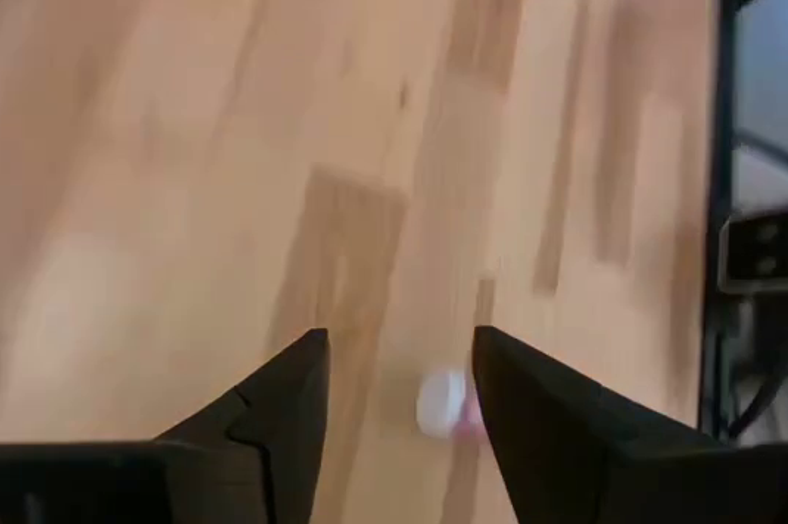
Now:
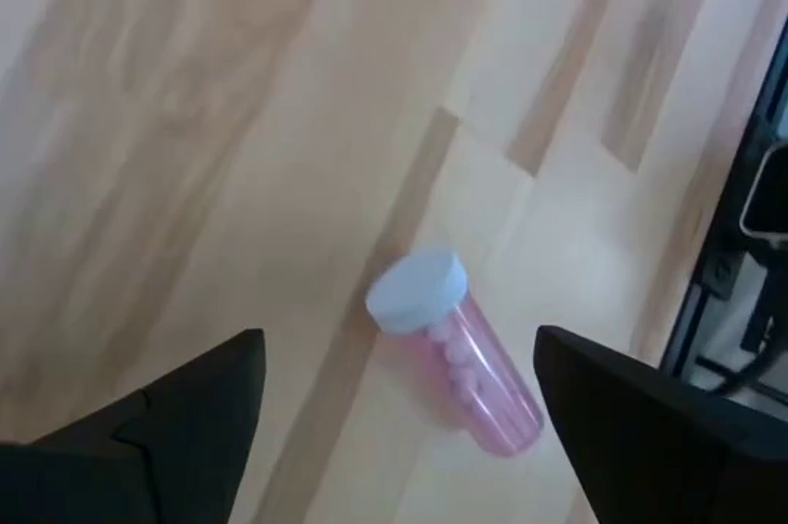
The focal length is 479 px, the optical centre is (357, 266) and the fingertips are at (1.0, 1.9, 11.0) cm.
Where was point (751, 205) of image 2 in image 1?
[726, 267]
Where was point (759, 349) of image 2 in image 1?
[760, 382]
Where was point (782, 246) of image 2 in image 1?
[757, 294]
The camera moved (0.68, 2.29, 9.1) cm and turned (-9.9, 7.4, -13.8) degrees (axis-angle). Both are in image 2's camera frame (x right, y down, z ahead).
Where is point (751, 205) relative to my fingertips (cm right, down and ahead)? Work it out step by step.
Match in image 1: (726, 267)
Lens distortion: small
Corrected for the turn = (726, 267) rotated by (9.9, -7.4, 13.8) degrees = (636, 262)
Parallax in x = 636 − 751 = -115 px
Pixels from centre = 636 − 357 = 279 px
Depth = (focal length × move right − pixels from centre × move ahead) ÷ parallax = (479 × 0.68 − 279 × 9.1) ÷ (-115) = (325.72 − 2538.9) ÷ (-115) = -2213.18 ÷ (-115) = 19.2 cm
Right of the camera ≈ 16.1 cm
Down from the camera ≈ -2.5 cm
Offset = (right, down, depth) − fingertips = (16.1, -2.5, 19.2) − (1.0, 1.9, 11.0) = (15.1, -4.4, 8.2) cm
Between the fingers? no
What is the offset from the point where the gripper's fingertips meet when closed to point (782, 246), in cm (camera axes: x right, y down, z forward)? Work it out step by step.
Match in image 1: (757, 294)
Lens distortion: small
Corrected for the turn = (757, 294) rotated by (9.9, -7.4, 13.8) degrees = (652, 292)
Parallax in x = 652 − 782 = -130 px
Pixels from centre = 652 − 357 = 295 px
Depth = (focal length × move right − pixels from centre × move ahead) ÷ parallax = (479 × 0.68 − 295 × 9.1) ÷ (-130) = (325.72 − 2684.5) ÷ (-130) = -2358.78 ÷ (-130) = 18.1 cm
Right of the camera ≈ 16.3 cm
Down from the camera ≈ -0.8 cm
Offset = (right, down, depth) − fingertips = (16.3, -0.8, 18.1) − (1.0, 1.9, 11.0) = (15.3, -2.7, 7.1) cm
Between the fingers? no
